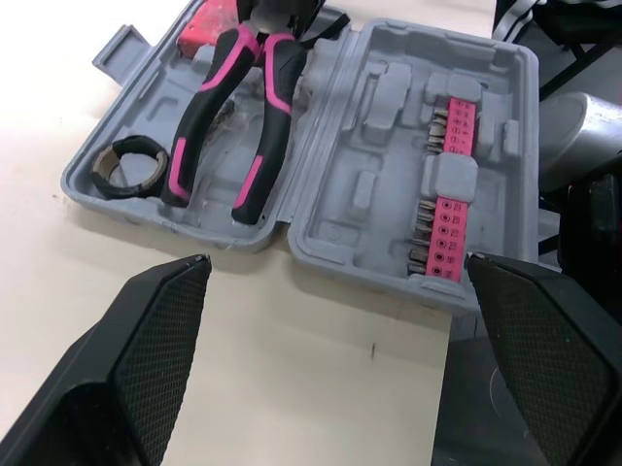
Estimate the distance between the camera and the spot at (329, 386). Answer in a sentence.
The camera is 173 mm from the spot at (329, 386).
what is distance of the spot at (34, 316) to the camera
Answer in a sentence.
Its depth is about 191 mm.
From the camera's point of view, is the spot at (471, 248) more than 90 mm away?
yep
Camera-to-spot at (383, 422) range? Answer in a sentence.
It's roughly 166 mm from the lens.
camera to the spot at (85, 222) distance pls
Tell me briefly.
215 mm or so.
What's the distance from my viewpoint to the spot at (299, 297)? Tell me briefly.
About 192 mm from the camera.
